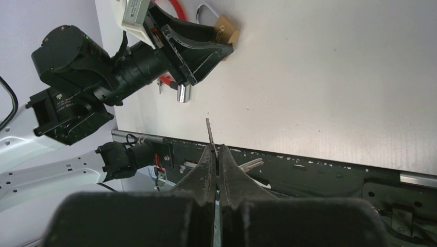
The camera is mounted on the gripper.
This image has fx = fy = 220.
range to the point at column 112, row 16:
0.651 m
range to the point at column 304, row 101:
0.301 m
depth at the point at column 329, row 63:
0.270 m
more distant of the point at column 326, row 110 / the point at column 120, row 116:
the point at column 120, row 116
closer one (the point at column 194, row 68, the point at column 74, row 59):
the point at column 74, row 59
